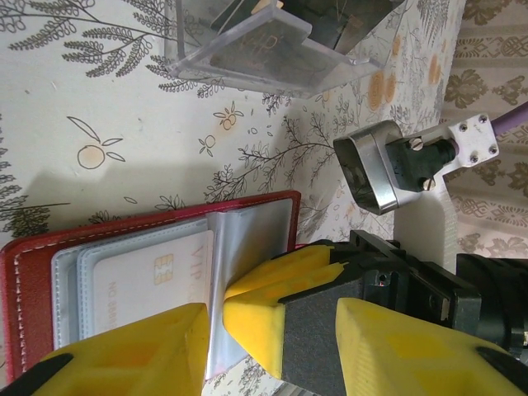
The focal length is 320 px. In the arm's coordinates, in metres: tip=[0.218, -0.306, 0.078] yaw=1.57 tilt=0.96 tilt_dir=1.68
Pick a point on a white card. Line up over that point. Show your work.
White card: pixel (153, 275)
Where the gripper would land: (157, 261)
Offset right in the image ≈ -0.003 m
Offset up in the image ≈ -0.005 m
Image right, in the arm's axes = (cos(yaw), sin(yaw)) = (cos(1.57), sin(1.57)) = (0.001, 1.000)
Image up, in the arm's axes = (-sin(yaw), cos(yaw)) = (-1.000, 0.001)
Move = offset right * image right + offset up * image up = -0.003 * (0.001, 1.000) + (-0.005) * (-1.000, 0.001) = (0.005, -0.003) m
New position = tip + move = (0.218, -0.306) + (0.005, -0.003) = (0.223, -0.309) m
Distance to move = sqrt(0.005^2 + (-0.003)^2) = 0.006 m
Lined up to begin with (within 0.02 m)? 0.006 < 0.02, so yes
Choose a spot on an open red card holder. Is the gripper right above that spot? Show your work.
Open red card holder: pixel (33, 281)
Where the gripper would land: (157, 261)
Offset right in the image ≈ -0.038 m
Offset up in the image ≈ 0.012 m, after correcting for the viewing angle (in raw pixels, the point is below the landing spot)
Image right, in the arm's axes = (cos(yaw), sin(yaw)) = (cos(1.57), sin(1.57)) = (0.001, 1.000)
Image up, in the arm's axes = (-sin(yaw), cos(yaw)) = (-1.000, 0.001)
Move = offset right * image right + offset up * image up = -0.038 * (0.001, 1.000) + 0.012 * (-1.000, 0.001) = (-0.012, -0.038) m
New position = tip + move = (0.218, -0.306) + (-0.012, -0.038) = (0.206, -0.344) m
Distance to move = sqrt((-0.012)^2 + (-0.038)^2) = 0.040 m
Lined up (within 0.02 m)? 0.040 >= 0.02, so no
